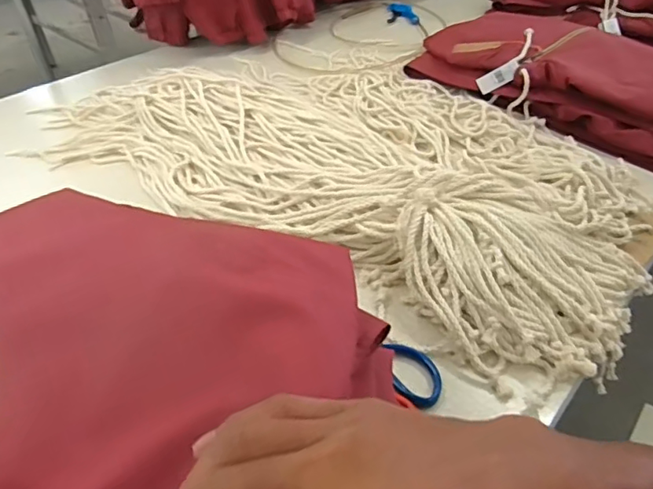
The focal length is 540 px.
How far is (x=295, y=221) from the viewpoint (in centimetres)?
74.5

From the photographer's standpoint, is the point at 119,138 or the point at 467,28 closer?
the point at 119,138

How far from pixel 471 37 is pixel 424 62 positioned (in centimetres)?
11.7

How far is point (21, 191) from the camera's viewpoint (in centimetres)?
91.1

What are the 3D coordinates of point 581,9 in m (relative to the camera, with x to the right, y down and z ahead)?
(0.628, -0.577, 1.194)

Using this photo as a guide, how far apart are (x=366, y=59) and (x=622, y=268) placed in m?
0.78

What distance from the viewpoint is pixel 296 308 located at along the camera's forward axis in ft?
1.17

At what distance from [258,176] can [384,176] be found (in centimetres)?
19.2

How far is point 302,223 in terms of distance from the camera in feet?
2.42

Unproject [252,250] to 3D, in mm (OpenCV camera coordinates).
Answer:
(-49, 3, 390)

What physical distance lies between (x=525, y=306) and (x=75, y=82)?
1162 millimetres

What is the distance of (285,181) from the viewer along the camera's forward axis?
0.79 meters

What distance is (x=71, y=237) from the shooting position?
1.380 ft

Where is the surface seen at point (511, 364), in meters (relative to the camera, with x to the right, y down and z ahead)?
(0.198, 0.126, 0.563)

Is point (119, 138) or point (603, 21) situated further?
point (603, 21)

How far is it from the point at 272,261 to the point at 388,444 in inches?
7.92

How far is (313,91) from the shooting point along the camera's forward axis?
3.527 feet

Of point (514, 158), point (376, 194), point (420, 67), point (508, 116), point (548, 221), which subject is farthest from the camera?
point (420, 67)

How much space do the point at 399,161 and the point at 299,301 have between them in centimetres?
46.9

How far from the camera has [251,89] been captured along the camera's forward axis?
1.02m

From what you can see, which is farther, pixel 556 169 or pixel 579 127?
pixel 579 127

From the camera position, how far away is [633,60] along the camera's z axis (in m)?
0.90

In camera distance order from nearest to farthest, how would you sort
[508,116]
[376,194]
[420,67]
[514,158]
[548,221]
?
[548,221], [376,194], [514,158], [508,116], [420,67]
